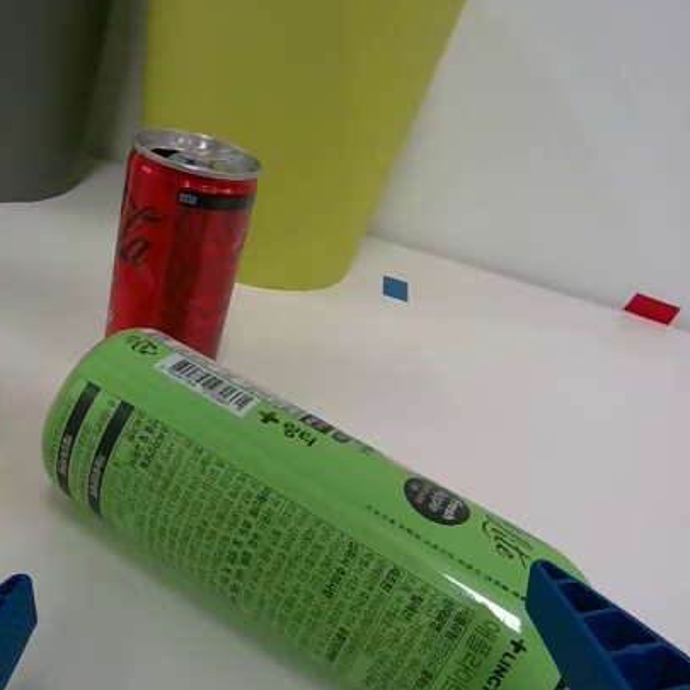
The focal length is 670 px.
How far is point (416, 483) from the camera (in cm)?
18.9
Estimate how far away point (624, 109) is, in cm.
50.8
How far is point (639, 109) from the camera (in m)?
0.507
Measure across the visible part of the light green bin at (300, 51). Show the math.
True size: about 17.0 cm
Edges: (146, 60), (434, 73)
Size in the image = sqrt((434 - 146)^2 + (73 - 60)^2) = 288 px
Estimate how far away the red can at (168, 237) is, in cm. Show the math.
True size: about 5.0 cm
Edges: (119, 226), (240, 254)
Size in the image = sqrt((240 - 119)^2 + (254 - 226)^2) = 124 px
Depth = focal length * true size / size in the image = 670 * 5.0 / 124 = 27.0 cm
